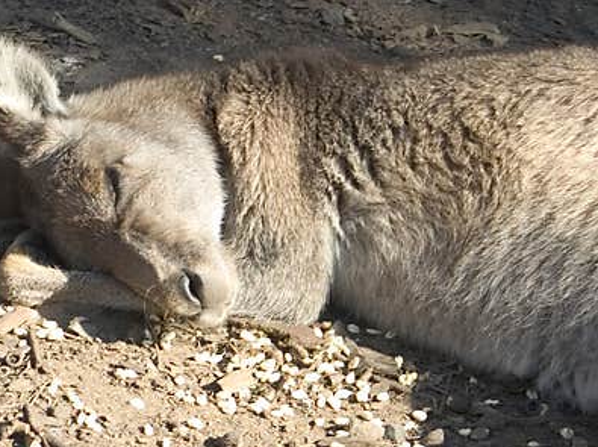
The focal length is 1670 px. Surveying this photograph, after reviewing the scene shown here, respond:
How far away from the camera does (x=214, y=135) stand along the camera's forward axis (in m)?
5.65

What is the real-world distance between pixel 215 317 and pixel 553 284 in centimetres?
108

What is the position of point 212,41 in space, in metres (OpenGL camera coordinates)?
(-0.34, 0.72, -6.71)

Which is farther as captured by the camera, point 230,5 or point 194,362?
point 230,5

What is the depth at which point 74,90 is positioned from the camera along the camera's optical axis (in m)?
6.29

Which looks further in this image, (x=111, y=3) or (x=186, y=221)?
(x=111, y=3)

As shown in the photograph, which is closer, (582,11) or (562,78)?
(562,78)

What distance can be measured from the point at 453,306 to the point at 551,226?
1.34 ft

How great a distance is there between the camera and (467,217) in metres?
5.28

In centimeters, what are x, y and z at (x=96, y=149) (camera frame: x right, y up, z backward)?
(-67, 24, -554)

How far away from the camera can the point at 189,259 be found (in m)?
5.33

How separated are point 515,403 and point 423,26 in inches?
85.4

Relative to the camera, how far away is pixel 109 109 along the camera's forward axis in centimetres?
575

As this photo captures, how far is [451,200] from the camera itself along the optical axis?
5.31 metres

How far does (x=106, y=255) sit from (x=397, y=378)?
40.2 inches

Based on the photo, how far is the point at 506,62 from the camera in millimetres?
5562

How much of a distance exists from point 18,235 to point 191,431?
1100mm

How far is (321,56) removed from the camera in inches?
227

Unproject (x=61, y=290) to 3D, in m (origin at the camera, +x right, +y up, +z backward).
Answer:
(-0.77, -0.22, -5.42)

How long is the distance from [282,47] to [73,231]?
1268 mm

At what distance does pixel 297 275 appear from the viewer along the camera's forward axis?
5.43m
